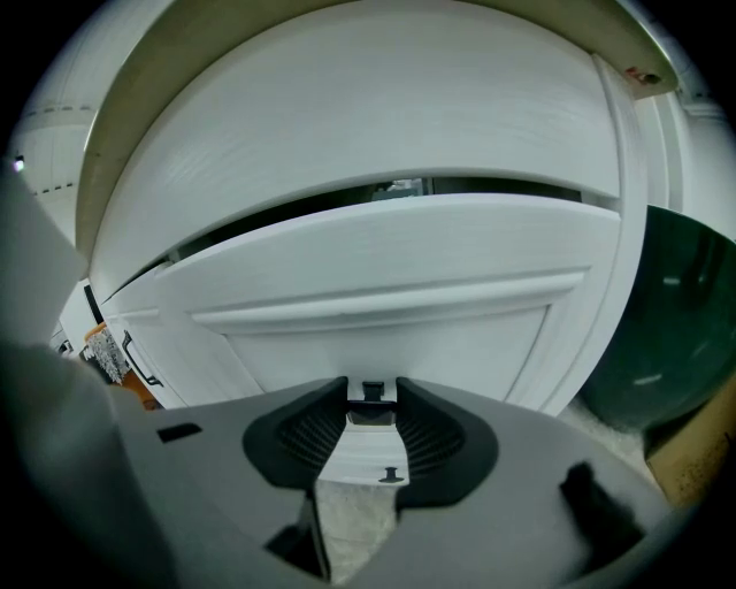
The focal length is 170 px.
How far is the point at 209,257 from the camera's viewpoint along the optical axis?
0.07 m

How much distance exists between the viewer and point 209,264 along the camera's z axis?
7.3 centimetres

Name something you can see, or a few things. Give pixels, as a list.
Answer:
- drawer [380, 269]
